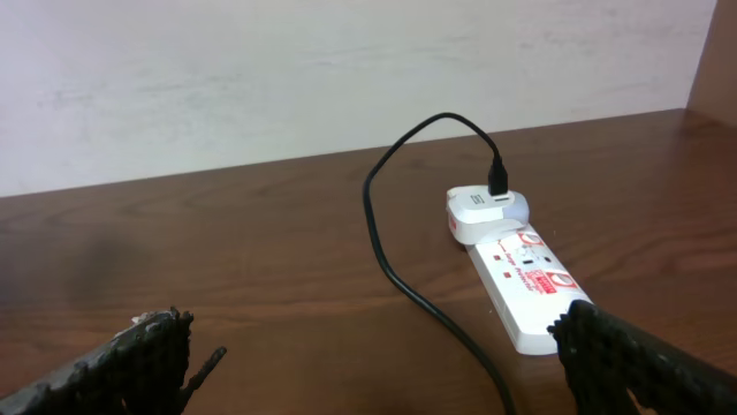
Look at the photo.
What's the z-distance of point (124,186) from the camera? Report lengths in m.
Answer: Roughly 0.615 meters from the viewpoint.
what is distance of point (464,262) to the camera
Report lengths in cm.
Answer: 35.9 centimeters from the camera.
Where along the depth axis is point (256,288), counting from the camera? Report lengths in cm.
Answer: Around 36.3 centimeters.
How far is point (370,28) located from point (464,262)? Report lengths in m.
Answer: About 0.366 meters.
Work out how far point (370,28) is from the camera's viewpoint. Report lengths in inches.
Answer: Somewhere near 21.0 inches.
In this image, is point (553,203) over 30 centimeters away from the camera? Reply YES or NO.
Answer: YES
